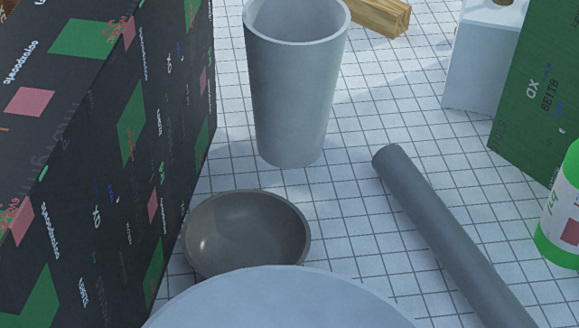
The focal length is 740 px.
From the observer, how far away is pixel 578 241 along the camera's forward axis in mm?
458

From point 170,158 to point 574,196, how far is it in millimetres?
239

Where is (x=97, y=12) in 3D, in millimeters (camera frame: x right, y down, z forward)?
(-88, -69, 334)

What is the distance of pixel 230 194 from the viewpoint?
1.587ft

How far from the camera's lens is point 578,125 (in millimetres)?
483

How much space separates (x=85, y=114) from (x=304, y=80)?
0.666 ft

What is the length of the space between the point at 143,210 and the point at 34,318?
0.129 meters

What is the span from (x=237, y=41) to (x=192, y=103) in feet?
0.622

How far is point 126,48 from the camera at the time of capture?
0.331 meters

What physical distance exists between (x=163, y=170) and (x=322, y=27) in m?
0.159

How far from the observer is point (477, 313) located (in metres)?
0.434

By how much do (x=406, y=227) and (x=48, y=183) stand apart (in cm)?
28.7

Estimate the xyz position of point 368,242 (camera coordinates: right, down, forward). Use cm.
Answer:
(5.2, 5.1, 48.6)

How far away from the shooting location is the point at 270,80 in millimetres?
474

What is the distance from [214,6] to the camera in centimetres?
68.8

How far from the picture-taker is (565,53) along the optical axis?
468 mm

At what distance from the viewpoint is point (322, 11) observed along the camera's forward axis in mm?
499

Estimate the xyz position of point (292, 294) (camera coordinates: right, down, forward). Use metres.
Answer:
(0.001, 0.071, 0.402)
